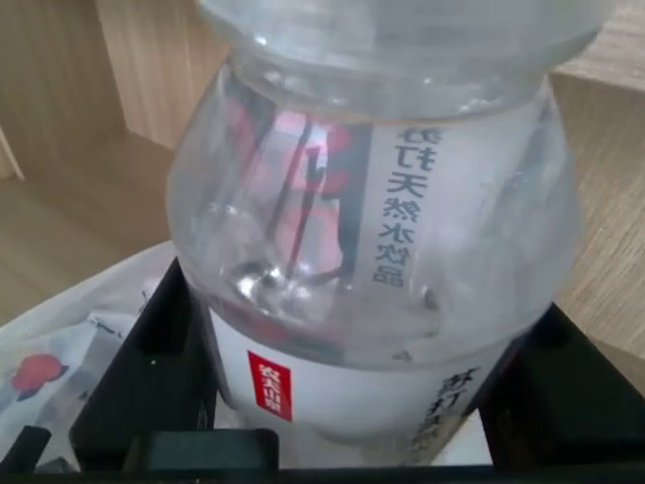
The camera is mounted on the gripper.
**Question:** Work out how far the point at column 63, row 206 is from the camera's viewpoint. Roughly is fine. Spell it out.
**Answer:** Three hundred ninety-two millimetres

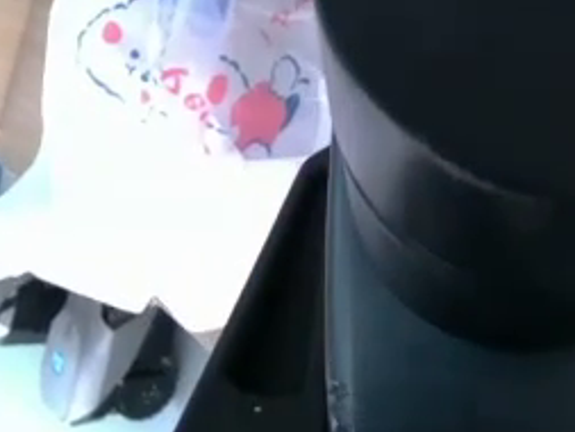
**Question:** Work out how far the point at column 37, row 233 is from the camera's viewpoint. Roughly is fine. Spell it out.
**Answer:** Three hundred forty-six millimetres

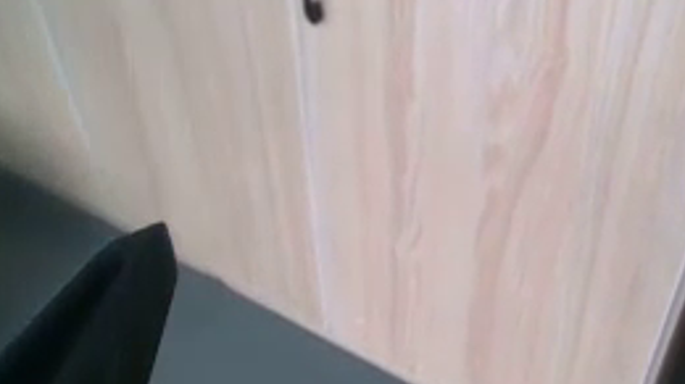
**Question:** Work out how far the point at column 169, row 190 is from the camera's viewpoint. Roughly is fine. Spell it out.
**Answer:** One thousand two hundred four millimetres

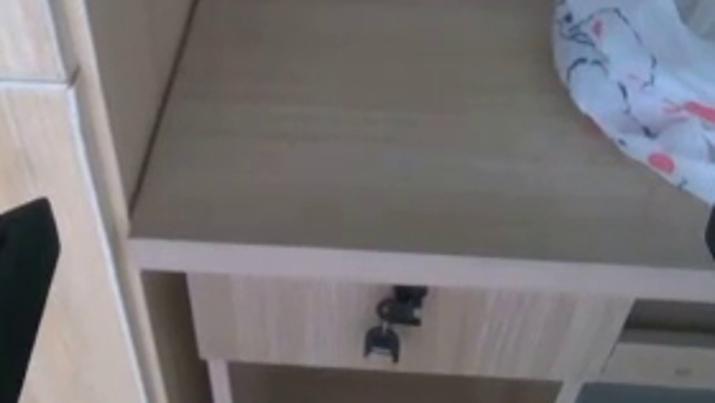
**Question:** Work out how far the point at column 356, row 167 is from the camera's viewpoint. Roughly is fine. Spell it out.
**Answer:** Five hundred forty-one millimetres

